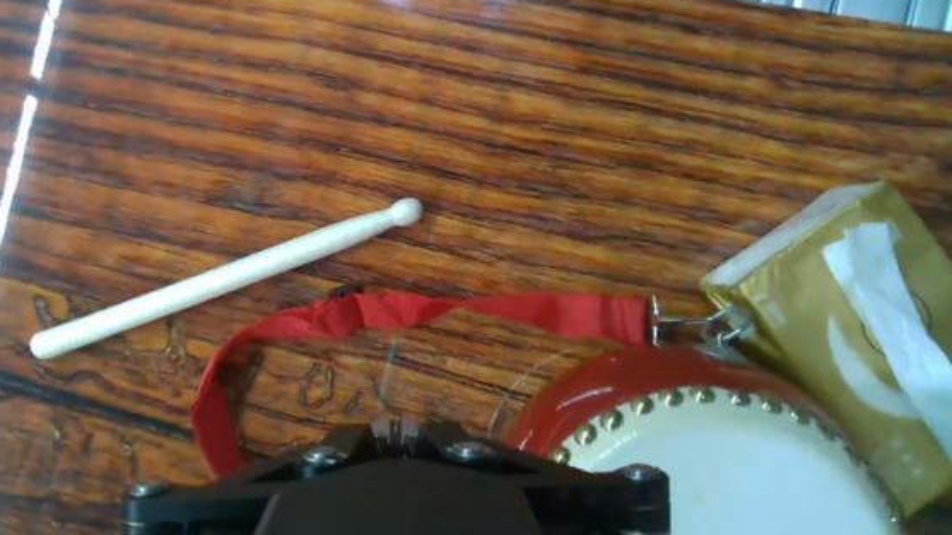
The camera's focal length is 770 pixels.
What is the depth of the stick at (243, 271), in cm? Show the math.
Actual size: about 22.5 cm
Edge pixels: (33, 349), (421, 206)
Size in pixels = sqrt((421 - 33)^2 + (349 - 206)^2) = 414 px
Depth = focal length * actual size / size in pixels = 770 * 22.5 / 414 = 41.8 cm
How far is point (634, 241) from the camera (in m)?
0.413
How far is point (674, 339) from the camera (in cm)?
40.5
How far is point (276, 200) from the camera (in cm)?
42.6
